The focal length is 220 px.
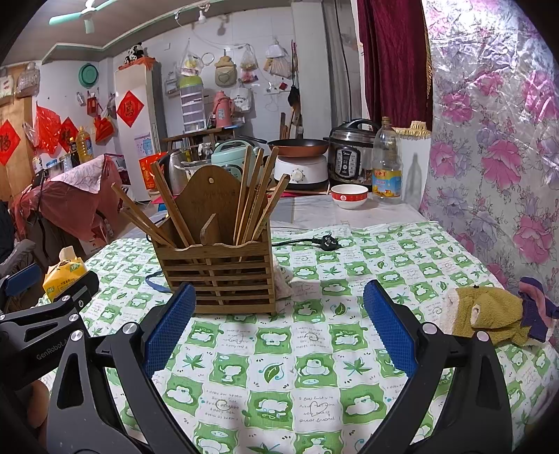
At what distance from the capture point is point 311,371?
7.38 inches

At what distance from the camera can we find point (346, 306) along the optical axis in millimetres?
273

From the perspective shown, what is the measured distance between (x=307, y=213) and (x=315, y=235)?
0.579 feet

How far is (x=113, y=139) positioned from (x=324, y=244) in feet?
10.240

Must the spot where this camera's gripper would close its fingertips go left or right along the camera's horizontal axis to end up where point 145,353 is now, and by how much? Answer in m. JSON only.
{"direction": "left", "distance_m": 0.050}

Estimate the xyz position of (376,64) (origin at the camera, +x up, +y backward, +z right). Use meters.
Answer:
(0.741, -0.723, 0.449)

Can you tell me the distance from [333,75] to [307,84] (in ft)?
1.024

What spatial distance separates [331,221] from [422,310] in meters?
0.365

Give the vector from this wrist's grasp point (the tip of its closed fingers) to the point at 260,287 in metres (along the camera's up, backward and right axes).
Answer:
(-0.043, -0.128, -0.025)

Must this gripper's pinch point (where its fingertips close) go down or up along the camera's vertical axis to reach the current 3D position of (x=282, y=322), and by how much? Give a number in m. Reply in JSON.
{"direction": "down", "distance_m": 0.093}

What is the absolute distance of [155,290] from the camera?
32.6 cm

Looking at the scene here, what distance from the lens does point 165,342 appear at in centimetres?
7.1

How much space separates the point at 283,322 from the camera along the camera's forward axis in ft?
0.857

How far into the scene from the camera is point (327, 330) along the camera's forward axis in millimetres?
240

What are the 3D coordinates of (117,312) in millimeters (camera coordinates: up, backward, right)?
(-150, -262, -274)

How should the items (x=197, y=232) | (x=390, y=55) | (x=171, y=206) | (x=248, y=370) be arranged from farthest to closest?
(x=390, y=55) > (x=197, y=232) > (x=171, y=206) > (x=248, y=370)

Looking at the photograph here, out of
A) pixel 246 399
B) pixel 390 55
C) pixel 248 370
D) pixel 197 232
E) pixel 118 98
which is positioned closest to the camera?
pixel 246 399

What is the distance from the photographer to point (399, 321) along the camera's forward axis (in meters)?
0.072

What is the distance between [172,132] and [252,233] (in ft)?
8.508

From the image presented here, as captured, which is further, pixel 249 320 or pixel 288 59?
pixel 288 59

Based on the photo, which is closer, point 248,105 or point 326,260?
point 326,260

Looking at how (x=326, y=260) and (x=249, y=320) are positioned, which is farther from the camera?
(x=326, y=260)

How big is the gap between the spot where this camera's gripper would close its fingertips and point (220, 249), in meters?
0.125

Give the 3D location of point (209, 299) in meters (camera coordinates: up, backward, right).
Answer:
(-0.102, -0.264, -0.094)

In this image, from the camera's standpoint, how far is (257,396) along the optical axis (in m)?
0.164

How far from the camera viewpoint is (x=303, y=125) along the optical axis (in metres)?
2.035

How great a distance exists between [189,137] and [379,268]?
82.77 inches
